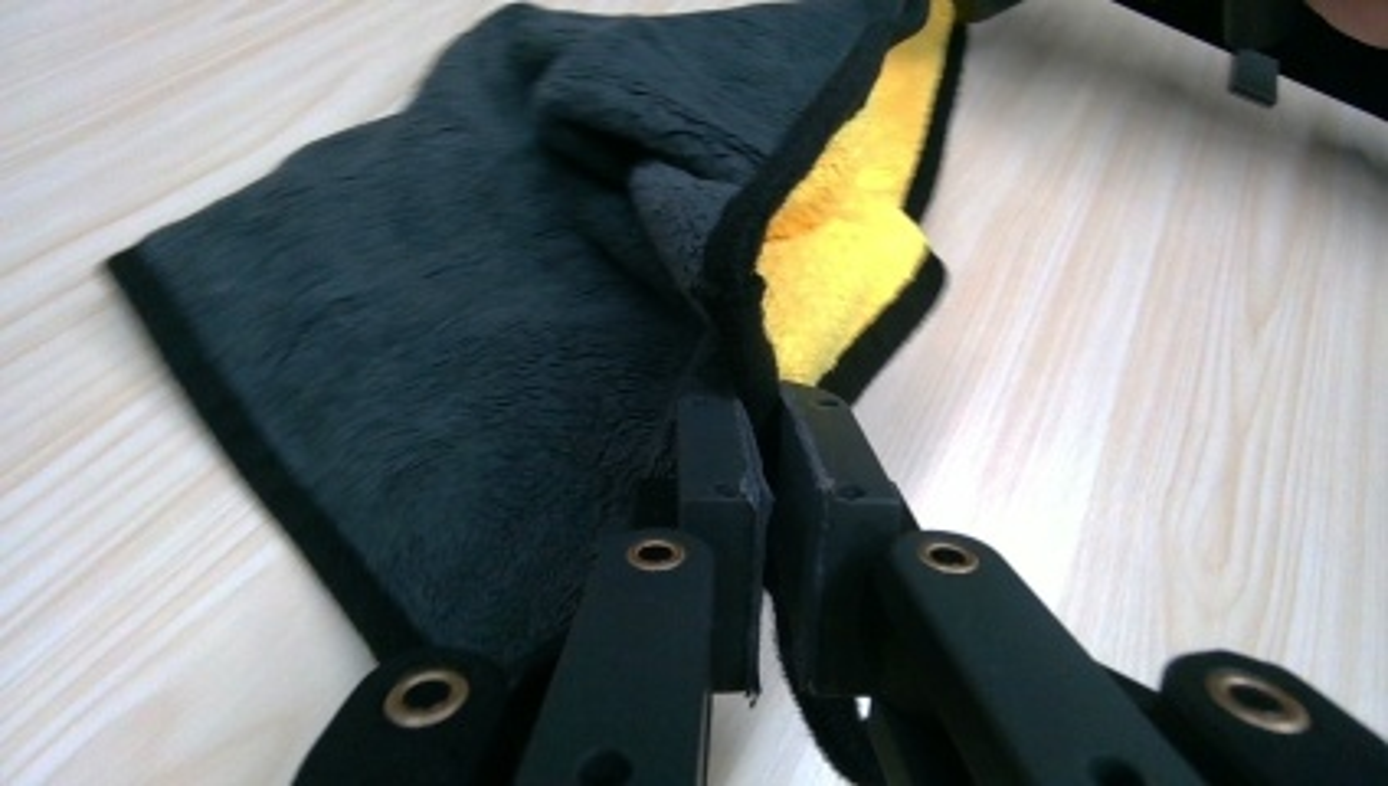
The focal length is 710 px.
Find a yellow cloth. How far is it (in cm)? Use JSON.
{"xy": [846, 250], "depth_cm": 21.6}
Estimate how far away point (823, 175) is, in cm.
24.2
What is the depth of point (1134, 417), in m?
0.213
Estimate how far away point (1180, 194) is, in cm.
28.2
